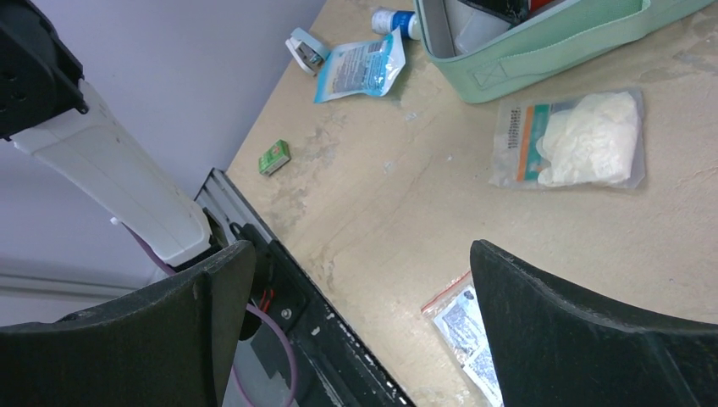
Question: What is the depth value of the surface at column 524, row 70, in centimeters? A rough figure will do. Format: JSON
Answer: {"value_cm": 34}

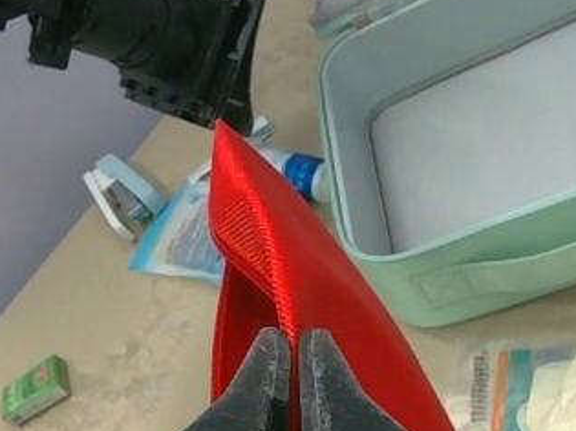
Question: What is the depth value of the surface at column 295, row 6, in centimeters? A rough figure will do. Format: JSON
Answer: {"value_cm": 81}

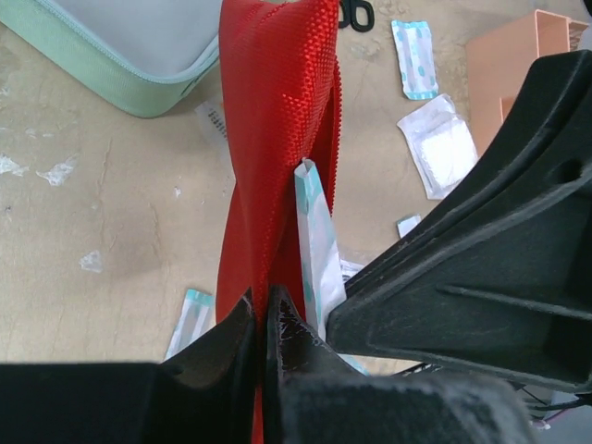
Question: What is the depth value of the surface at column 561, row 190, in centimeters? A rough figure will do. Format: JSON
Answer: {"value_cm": 10}

